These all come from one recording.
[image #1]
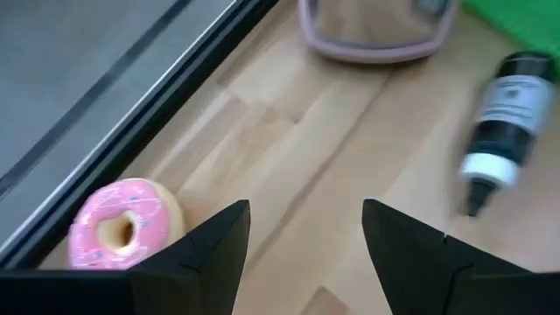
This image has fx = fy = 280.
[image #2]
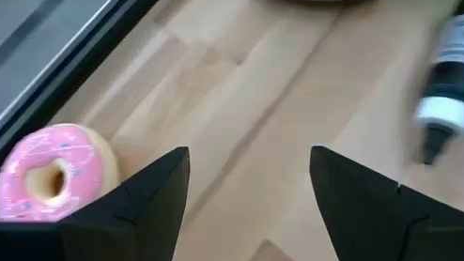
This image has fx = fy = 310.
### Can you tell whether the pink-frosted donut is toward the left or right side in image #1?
left

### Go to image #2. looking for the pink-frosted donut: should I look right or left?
left

